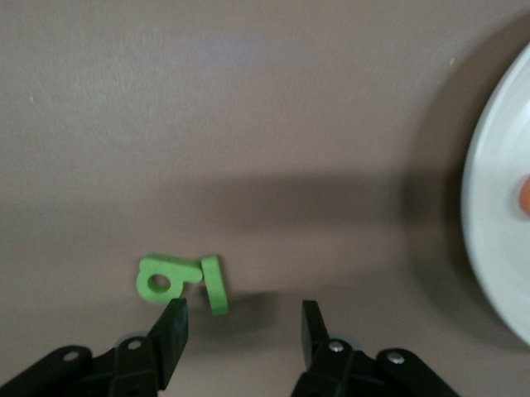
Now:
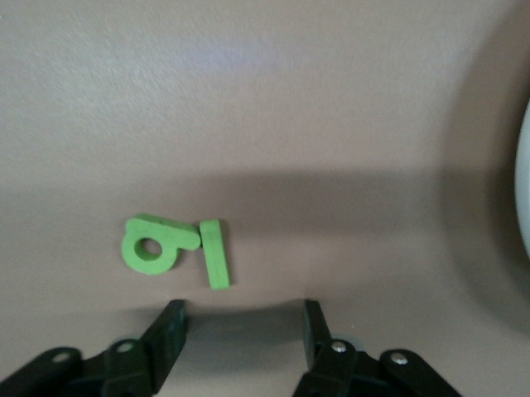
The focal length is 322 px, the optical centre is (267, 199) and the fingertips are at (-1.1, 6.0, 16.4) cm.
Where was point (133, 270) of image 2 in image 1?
[147, 301]
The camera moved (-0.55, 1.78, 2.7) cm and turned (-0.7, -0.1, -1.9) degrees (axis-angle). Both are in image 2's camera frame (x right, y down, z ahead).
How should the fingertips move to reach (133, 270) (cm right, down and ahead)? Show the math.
In image 1: (147, 301)
Lens distortion: small
Without the rotation = (147, 301) rotated by (0.7, 0.1, 1.9) degrees = (145, 293)
Disparity in y = 293 − 270 = 23 px
Pixels from centre = 293 − 199 = 94 px
Depth = (focal length × move down − pixels from centre × move ahead) / disparity = (322 × 1.78 − 94 × 2.7) / 23 = (573.16 − 253.8) / 23 = 319.36 / 23 = 13.9 cm
Right of the camera = (x − centre x) × depth / focal length = (133 − 267) × 13.9 / 322 = -5.8 cm
Down from the camera = (y − centre y) × depth / focal length = (270 − 199) × 13.9 / 322 = 3.1 cm
From the fingertips = (right, down, depth) − fingertips = (-5.8, 3.1, 13.9) − (-1.1, 6.0, 16.4) = (-4.7, -2.9, -2.5) cm
If I closed now, would that point be between the fingertips? no
